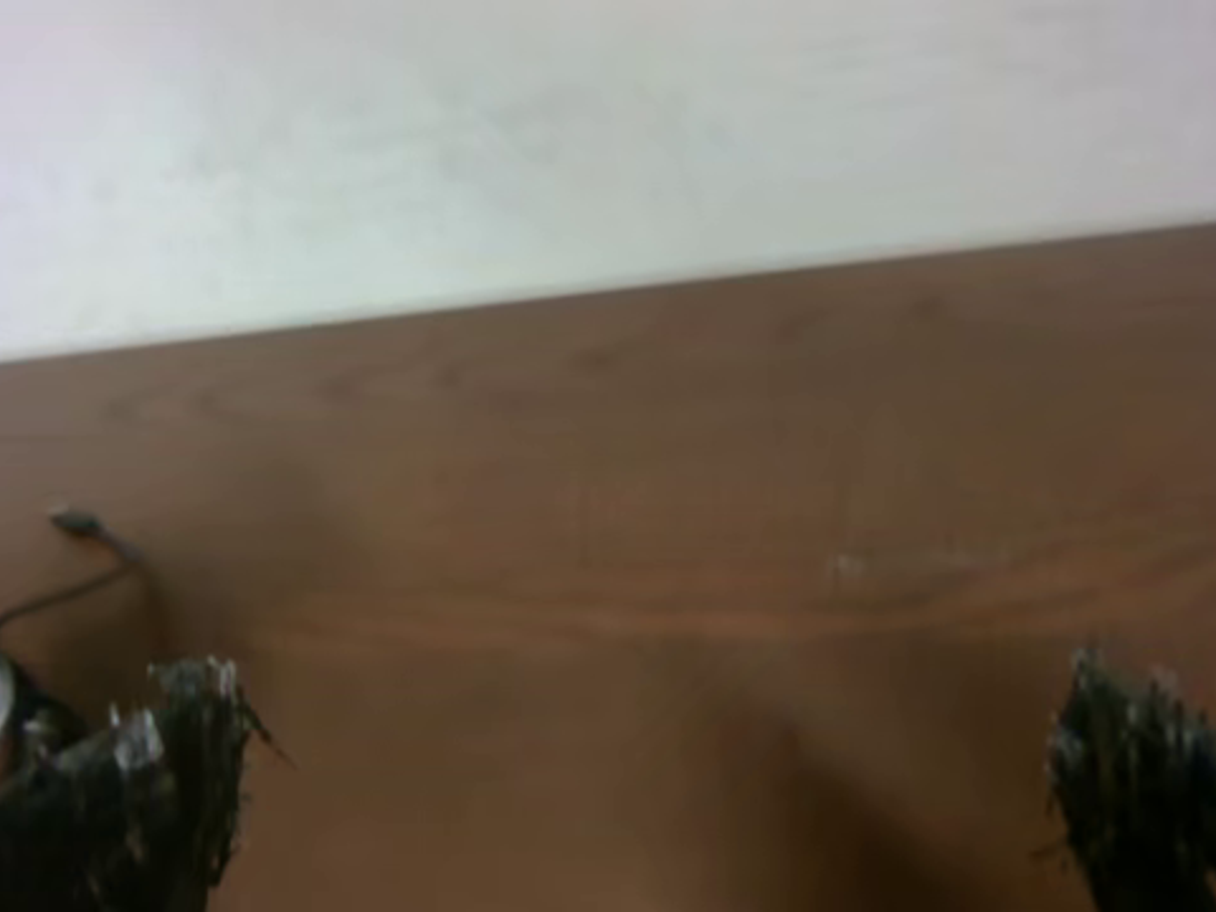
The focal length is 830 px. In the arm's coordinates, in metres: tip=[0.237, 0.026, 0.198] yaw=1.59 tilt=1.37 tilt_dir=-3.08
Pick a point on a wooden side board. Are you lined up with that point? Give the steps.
Wooden side board: pixel (649, 561)
Spot straight below the gripper: below the image
Offset right in the image ≈ -0.031 m
Offset up in the image ≈ 0.241 m
Image right, in the arm's axes = (cos(yaw), sin(yaw)) = (cos(1.59), sin(1.59)) = (-0.019, 1.000)
Image up, in the arm's axes = (-sin(yaw), cos(yaw)) = (-1.000, -0.019)
Move = offset right · image right + offset up · image up = -0.031 · (-0.019, 1.000) + 0.241 · (-1.000, -0.019) = (-0.240, -0.036) m
Goal = tip + move = (0.237, 0.026) + (-0.240, -0.036) = (-0.003, -0.010) m
Distance to move = √((-0.240)² + (-0.036)²) = 0.243 m
Lined up (within 0.02 m)? 0.243 ≥ 0.02, so no
